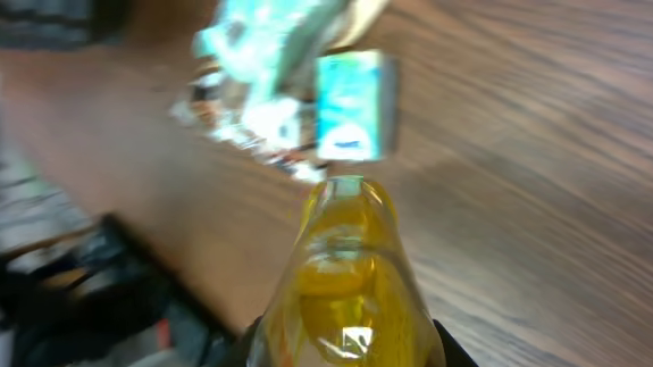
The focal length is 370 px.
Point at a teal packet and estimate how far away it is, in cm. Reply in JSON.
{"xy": [357, 74], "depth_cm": 25.4}
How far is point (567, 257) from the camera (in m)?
0.229
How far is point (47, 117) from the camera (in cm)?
56.8
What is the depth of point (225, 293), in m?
0.409
